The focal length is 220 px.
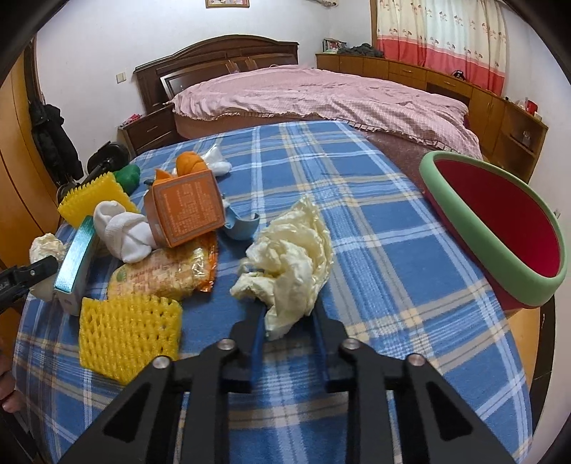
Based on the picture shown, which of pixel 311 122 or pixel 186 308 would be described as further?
pixel 311 122

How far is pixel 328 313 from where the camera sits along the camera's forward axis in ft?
0.414

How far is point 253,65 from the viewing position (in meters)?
1.760

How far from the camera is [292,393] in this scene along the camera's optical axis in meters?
0.097

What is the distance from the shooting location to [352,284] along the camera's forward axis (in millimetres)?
137

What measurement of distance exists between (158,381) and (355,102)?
2.976 feet

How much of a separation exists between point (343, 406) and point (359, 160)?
10.07 inches

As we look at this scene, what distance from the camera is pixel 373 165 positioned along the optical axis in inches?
9.35

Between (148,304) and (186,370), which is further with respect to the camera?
(148,304)

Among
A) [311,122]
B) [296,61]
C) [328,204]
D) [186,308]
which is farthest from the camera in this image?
[296,61]

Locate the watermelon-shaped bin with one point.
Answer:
[500, 228]

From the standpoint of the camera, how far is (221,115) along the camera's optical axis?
3.290 feet

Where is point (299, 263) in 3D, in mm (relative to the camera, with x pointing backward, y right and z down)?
(-103, 6, 7)

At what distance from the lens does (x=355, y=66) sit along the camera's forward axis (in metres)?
2.140

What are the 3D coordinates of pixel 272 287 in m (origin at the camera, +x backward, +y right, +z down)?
(-0.106, -0.007, 0.019)

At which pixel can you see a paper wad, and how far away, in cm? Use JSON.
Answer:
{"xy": [289, 260], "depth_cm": 10.4}

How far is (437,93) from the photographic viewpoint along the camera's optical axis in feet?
5.517

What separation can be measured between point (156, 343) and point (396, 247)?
0.576ft

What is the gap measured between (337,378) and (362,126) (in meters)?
0.753
